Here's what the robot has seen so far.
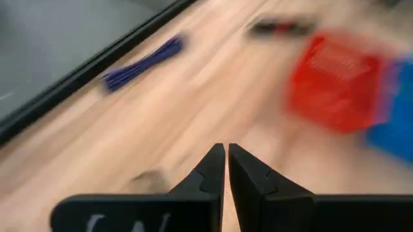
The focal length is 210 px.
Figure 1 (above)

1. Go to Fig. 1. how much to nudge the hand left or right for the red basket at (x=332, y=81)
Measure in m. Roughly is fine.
Right by 0.19 meters.
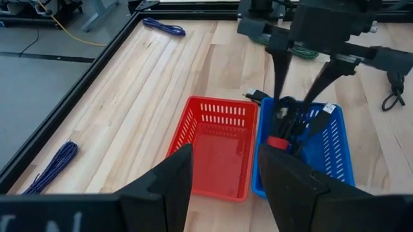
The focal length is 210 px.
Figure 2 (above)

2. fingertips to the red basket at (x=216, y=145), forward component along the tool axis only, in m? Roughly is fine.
0.22 meters.
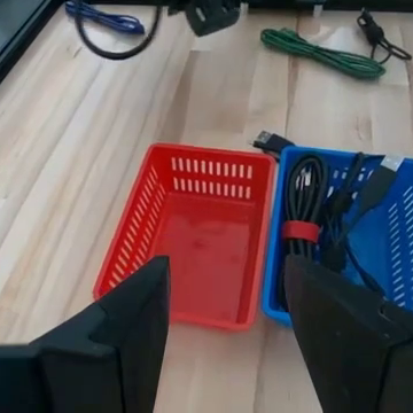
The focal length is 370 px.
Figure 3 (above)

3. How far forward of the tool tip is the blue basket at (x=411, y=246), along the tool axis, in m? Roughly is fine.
0.16 meters.
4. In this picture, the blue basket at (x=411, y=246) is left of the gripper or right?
Right.
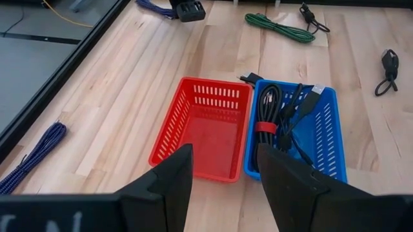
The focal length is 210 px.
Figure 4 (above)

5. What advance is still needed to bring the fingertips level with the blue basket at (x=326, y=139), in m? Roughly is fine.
0.16 meters.
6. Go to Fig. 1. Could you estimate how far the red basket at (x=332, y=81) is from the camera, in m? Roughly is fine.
0.33 meters.
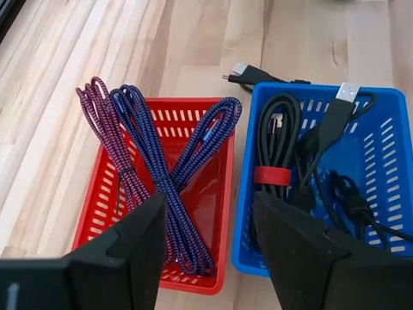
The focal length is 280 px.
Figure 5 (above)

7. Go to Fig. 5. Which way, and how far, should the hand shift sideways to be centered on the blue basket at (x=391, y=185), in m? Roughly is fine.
Right by 0.14 meters.
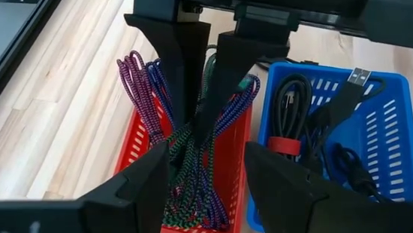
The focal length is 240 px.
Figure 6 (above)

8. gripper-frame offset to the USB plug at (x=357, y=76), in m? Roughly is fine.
Right by 0.12 meters, up by 0.02 meters, forward by 0.09 meters.
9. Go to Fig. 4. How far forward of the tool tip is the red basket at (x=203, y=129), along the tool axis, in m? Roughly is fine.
0.22 meters.
